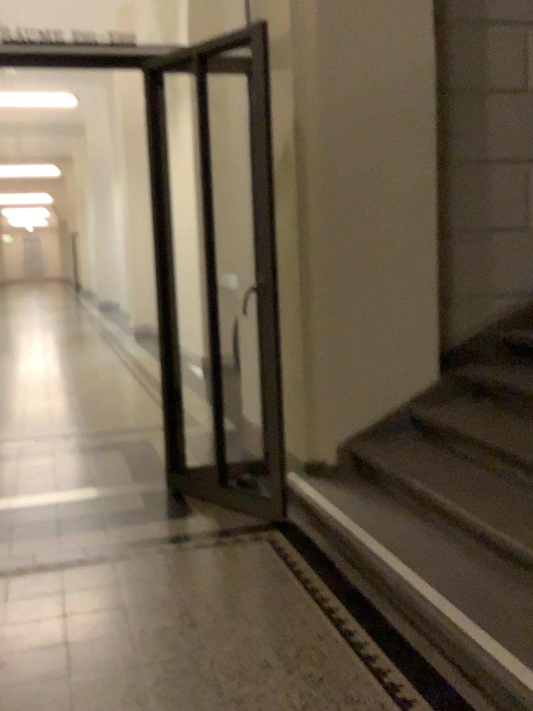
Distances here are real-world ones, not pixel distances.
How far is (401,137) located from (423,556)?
1.89 metres

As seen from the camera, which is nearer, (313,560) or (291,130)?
(313,560)

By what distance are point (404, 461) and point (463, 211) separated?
1.46 meters

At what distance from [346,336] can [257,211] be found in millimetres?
735

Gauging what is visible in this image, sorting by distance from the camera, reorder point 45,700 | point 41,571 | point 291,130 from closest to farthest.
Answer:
point 45,700, point 41,571, point 291,130

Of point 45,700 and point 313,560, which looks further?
point 313,560

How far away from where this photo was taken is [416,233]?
3665 mm

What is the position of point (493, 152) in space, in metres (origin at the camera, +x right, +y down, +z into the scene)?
(1.16, -1.04, 4.09)

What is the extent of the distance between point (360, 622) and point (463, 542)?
483 mm

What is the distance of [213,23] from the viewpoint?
4.60 metres

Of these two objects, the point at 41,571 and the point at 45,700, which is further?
the point at 41,571

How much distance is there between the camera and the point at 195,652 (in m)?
2.40

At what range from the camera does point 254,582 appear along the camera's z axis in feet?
9.41

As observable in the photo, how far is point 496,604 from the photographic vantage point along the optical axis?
2345 mm

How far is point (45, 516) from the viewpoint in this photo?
3618mm

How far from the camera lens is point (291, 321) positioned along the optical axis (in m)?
3.85

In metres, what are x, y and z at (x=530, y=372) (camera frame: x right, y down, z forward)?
(1.19, 0.08, 3.64)

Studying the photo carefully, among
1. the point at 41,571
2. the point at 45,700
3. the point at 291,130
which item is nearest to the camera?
the point at 45,700

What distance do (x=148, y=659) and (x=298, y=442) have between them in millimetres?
1769

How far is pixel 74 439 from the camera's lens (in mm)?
4923

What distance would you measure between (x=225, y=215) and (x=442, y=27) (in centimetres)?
159

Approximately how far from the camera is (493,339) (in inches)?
162

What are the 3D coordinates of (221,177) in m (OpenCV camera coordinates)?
(-0.27, -1.06, 4.72)
